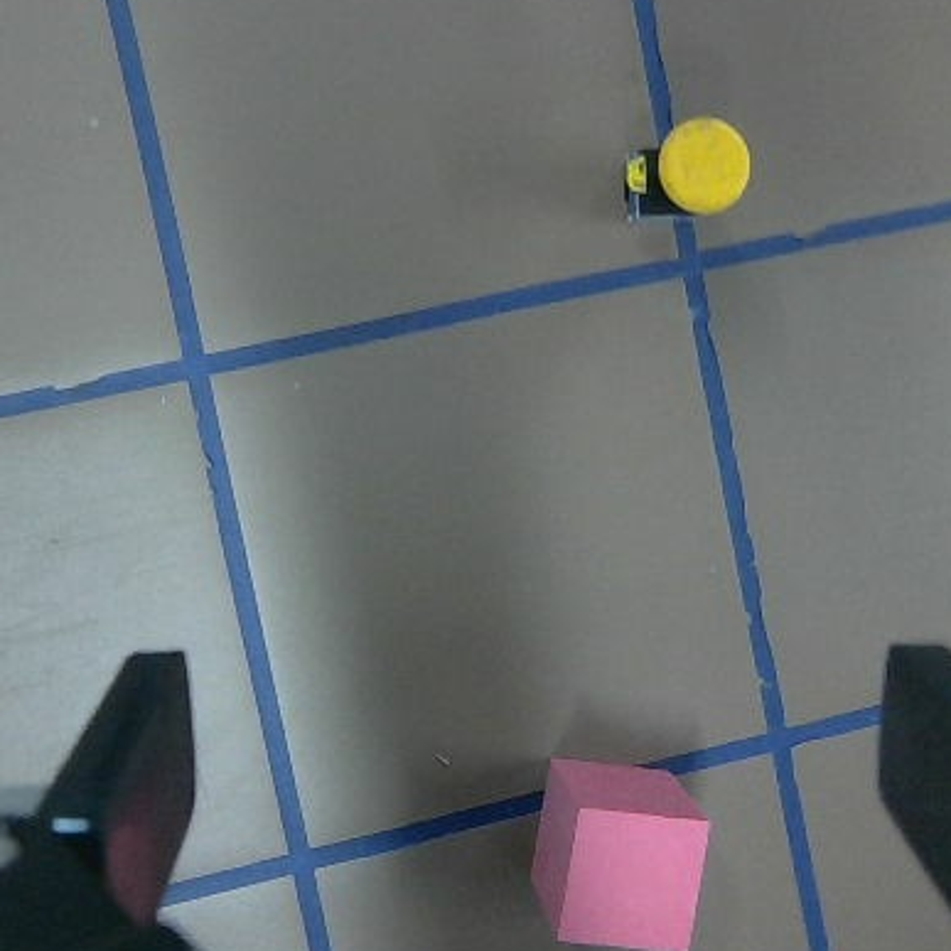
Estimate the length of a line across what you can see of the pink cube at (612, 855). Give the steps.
Physical span: about 7.3 cm
Endpoints: (539, 844), (702, 870)
Span in the image = sqrt((702 - 539)^2 + (870 - 844)^2) = 165 px
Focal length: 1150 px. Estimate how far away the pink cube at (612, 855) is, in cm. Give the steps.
Distance = focal length * physical span / span in the image = 1150 * 7.3 / 165 = 50.9 cm
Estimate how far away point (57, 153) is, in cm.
50.9
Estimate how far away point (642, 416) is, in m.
0.546
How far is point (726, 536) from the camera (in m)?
0.553
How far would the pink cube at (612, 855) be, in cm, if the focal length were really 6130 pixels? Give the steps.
Distance = focal length * physical span / span in the image = 6130 * 7.3 / 165 = 271.2 cm
